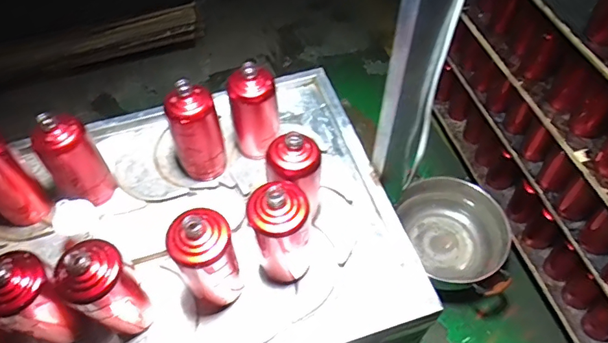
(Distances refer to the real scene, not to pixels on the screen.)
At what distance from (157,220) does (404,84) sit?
1.591ft

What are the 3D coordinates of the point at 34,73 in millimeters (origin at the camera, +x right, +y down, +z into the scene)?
(-1186, -429, 2091)

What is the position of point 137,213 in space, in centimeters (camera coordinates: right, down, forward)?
(-29.5, 7.4, 84.4)

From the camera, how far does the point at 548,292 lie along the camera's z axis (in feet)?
4.442

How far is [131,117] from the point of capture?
0.945m

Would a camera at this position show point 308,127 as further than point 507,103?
No

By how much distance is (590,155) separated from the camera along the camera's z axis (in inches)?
42.64

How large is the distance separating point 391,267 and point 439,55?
0.327 meters

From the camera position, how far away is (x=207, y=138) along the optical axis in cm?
78.8

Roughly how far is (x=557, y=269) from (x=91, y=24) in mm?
2065

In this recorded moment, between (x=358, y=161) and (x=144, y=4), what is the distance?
1.770 meters

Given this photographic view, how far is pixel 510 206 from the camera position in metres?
1.445

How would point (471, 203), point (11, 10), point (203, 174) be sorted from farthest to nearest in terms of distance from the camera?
point (11, 10)
point (471, 203)
point (203, 174)

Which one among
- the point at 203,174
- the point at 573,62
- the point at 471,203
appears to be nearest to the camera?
the point at 203,174

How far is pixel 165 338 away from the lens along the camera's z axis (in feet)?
2.281

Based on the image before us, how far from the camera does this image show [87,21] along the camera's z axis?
2170mm

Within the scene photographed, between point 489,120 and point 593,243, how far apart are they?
0.472 meters

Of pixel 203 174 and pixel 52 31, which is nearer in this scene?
pixel 203 174

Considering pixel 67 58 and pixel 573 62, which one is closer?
pixel 573 62

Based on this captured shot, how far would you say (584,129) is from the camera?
3.635ft

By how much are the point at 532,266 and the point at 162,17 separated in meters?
1.688

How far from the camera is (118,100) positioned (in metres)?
2.236

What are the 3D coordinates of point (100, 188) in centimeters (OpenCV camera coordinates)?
(-35.4, 2.9, 82.5)
